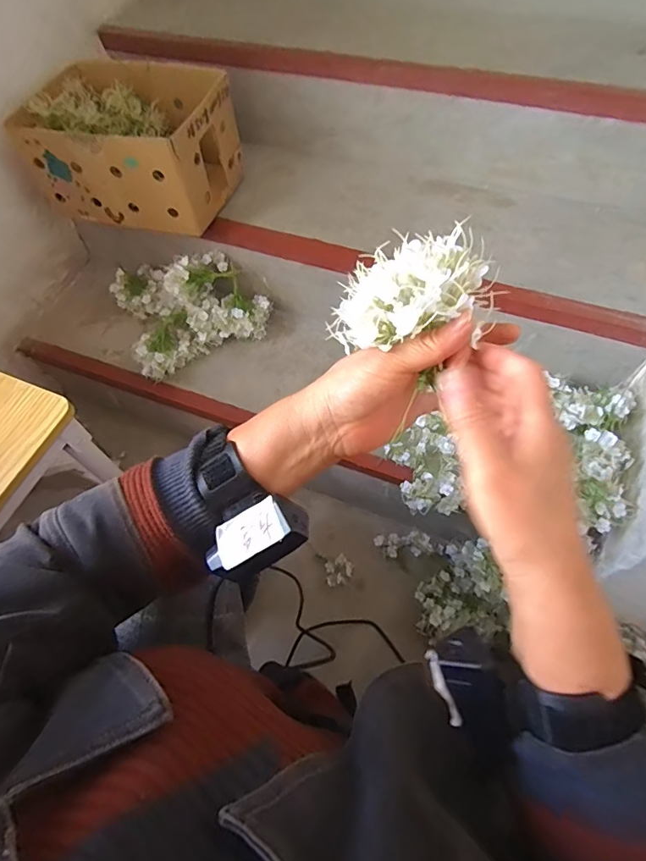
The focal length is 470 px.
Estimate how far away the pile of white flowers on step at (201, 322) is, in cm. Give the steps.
Edge pixels: (134, 359), (272, 302)
Real size ≈ 28.5 cm
Size in the image = sqrt((272 - 134)^2 + (359 - 302)^2) = 149 px
Depth = focal length * real size / size in the image = 470 * 28.5 / 149 = 89.9 cm
